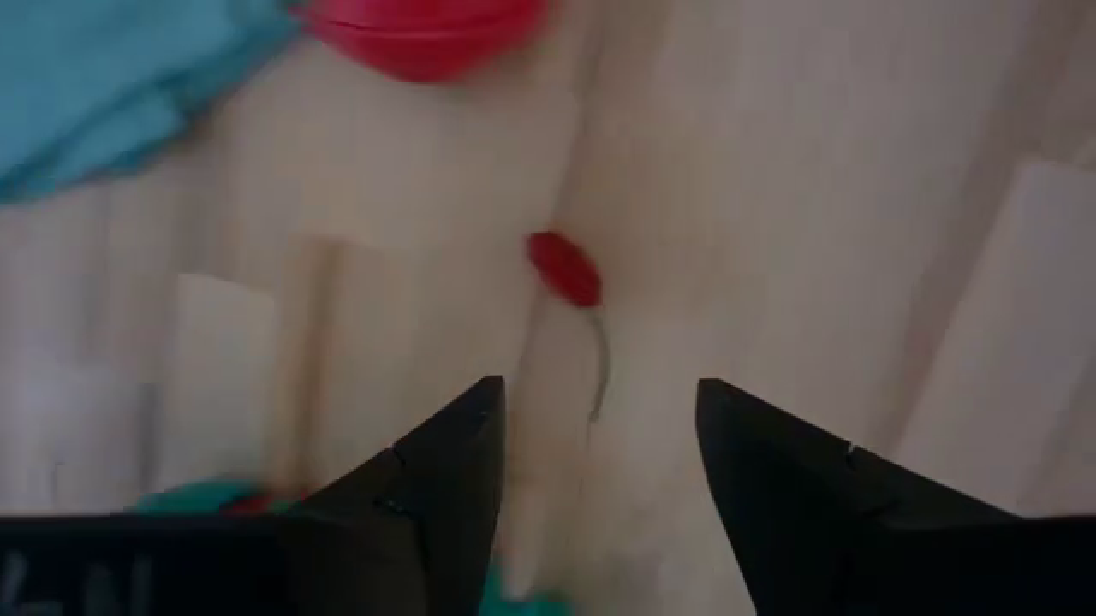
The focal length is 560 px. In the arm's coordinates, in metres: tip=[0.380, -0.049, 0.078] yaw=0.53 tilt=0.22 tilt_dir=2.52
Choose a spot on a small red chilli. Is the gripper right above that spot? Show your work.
Small red chilli: pixel (569, 274)
Spot straight below the gripper: (604, 330)
Gap right in the image ≈ -0.013 m
Gap up in the image ≈ 0.020 m
Image right, in the arm's axes = (cos(yaw), sin(yaw)) = (cos(0.53), sin(0.53)) = (0.863, 0.506)
Image up, in the arm's axes = (-sin(yaw), cos(yaw)) = (-0.506, 0.863)
Move = gap right × image right + gap up × image up = -0.013 × (0.863, 0.506) + 0.020 × (-0.506, 0.863) = (-0.021, 0.011) m
New position = tip + move = (0.380, -0.049) + (-0.021, 0.011) = (0.359, -0.038) m
Distance to move = √((-0.021)² + 0.011²) = 0.024 m
Lined up (within 0.02 m)? 0.024 ≥ 0.02, so no
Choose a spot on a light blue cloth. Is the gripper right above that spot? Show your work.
Light blue cloth: pixel (115, 65)
Spot straight below the gripper: (604, 330)
Gap right in the image ≈ -0.160 m
Gap up in the image ≈ 0.090 m
Image right, in the arm's axes = (cos(yaw), sin(yaw)) = (cos(0.53), sin(0.53)) = (0.863, 0.506)
Image up, in the arm's axes = (-sin(yaw), cos(yaw)) = (-0.506, 0.863)
Move = gap right × image right + gap up × image up = -0.160 × (0.863, 0.506) + 0.090 × (-0.506, 0.863) = (-0.184, -0.003) m
New position = tip + move = (0.380, -0.049) + (-0.184, -0.003) = (0.196, -0.052) m
Distance to move = √((-0.184)² + (-0.003)²) = 0.184 m
Lined up (within 0.02 m)? 0.184 ≥ 0.02, so no
